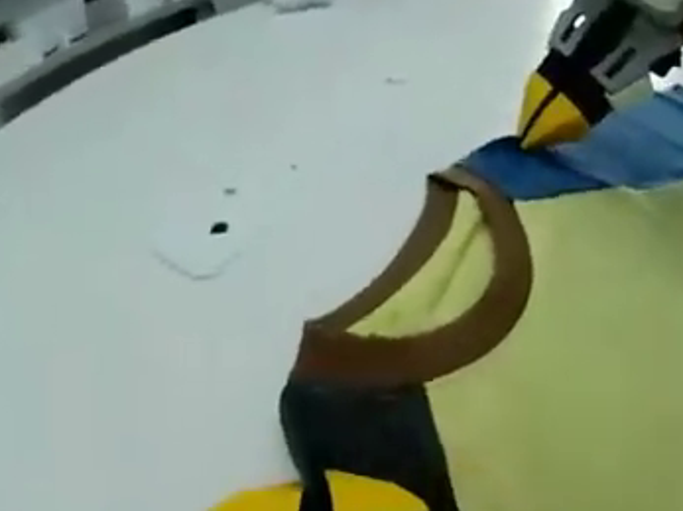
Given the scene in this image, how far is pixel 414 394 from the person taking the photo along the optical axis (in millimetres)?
131

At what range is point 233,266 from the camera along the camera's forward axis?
0.197m

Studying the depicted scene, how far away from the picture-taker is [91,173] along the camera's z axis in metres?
0.293

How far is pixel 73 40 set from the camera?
152.0 cm

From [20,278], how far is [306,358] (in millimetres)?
202

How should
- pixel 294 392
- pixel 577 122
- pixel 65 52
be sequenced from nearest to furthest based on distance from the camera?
pixel 294 392
pixel 577 122
pixel 65 52

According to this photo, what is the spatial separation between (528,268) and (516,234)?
2.2 centimetres

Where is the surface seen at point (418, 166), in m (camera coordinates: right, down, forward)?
(0.047, -0.055, 0.249)

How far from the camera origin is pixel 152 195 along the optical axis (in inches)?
9.96

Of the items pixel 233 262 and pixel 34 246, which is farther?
pixel 34 246

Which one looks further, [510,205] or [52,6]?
[52,6]

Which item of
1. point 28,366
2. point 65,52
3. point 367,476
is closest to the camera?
point 367,476

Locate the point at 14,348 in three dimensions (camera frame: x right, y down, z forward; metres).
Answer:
(-0.173, 0.047, 0.168)

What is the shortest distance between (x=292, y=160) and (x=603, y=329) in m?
0.204

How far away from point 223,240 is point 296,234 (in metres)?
0.039

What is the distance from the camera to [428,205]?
8.47 inches

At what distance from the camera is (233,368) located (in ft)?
0.509

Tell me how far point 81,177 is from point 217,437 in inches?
10.44

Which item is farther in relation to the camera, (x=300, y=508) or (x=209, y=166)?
(x=209, y=166)

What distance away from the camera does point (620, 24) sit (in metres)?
0.173

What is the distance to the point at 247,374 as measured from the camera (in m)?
0.153

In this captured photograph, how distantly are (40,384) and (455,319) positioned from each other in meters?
0.189

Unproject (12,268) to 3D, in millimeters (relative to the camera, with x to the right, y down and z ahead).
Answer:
(-220, 4, 217)
